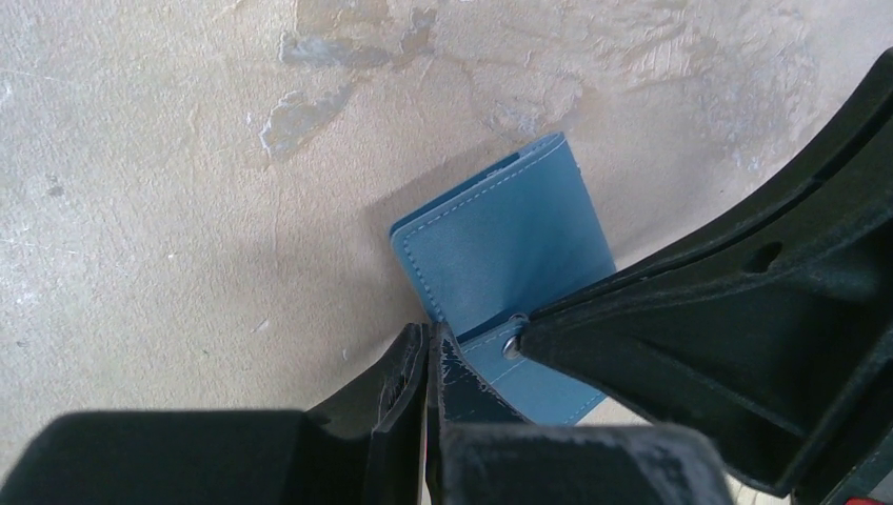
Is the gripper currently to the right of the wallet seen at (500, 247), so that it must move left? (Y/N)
N
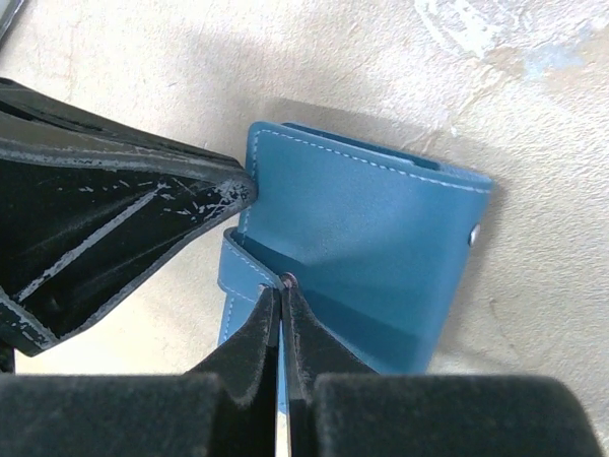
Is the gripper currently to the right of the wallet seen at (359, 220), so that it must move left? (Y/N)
N
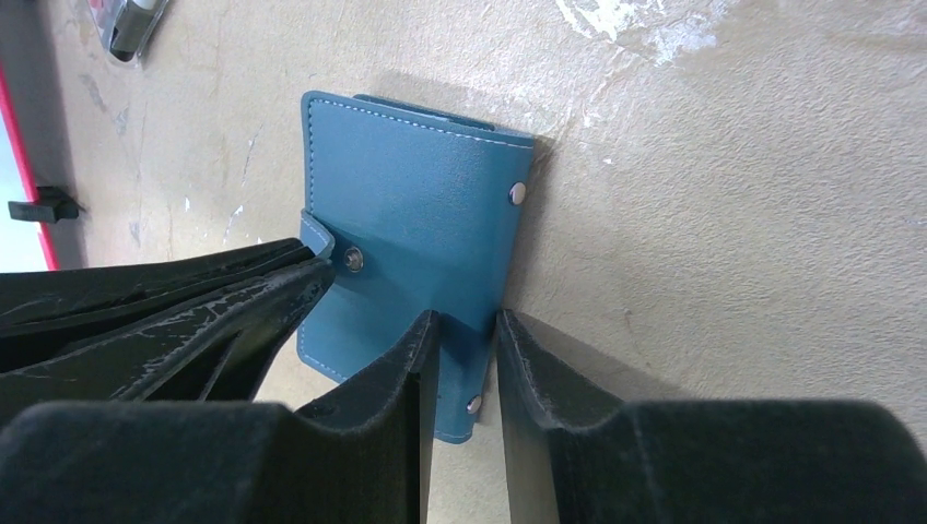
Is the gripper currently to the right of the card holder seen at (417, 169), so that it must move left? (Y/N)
Y
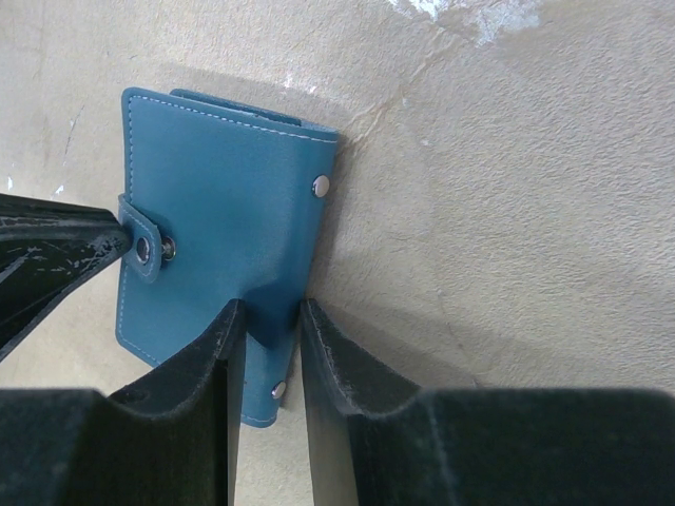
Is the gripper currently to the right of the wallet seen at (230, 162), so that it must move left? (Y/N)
Y
